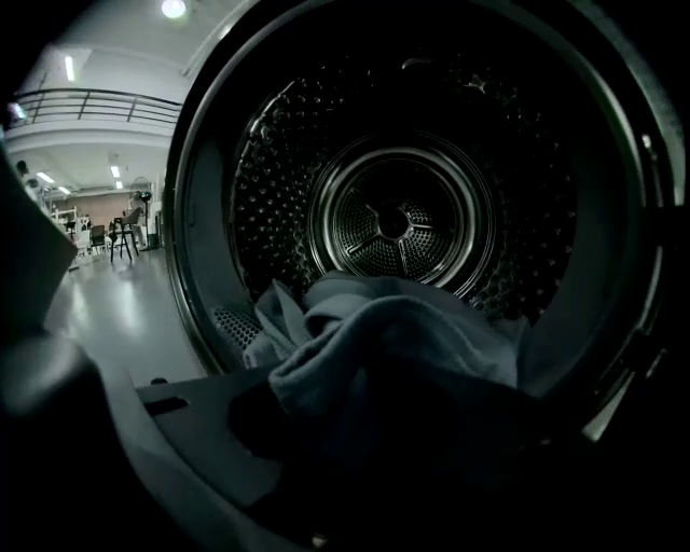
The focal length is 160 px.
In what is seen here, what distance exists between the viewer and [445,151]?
0.35m

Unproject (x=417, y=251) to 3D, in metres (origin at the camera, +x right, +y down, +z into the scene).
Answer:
(0.230, -0.067, 0.475)

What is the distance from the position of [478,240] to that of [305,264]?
0.53 meters

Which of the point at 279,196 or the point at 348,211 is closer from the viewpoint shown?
the point at 279,196

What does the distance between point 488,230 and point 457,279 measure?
0.537ft

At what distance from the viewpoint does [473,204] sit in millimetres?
358

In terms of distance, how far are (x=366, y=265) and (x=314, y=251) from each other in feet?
0.63

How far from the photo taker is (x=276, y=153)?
0.33m

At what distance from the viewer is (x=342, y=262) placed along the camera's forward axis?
0.58m

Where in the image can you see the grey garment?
(399, 334)

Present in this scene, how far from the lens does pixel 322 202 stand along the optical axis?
0.54 meters

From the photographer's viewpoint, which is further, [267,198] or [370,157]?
[370,157]

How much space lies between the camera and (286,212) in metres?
0.46

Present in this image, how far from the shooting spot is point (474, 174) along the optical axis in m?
0.33

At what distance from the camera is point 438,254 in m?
0.45

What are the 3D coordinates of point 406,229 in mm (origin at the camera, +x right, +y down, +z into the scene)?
(196, -137, 473)

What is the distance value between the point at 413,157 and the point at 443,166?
92 millimetres

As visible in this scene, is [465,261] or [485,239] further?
[465,261]
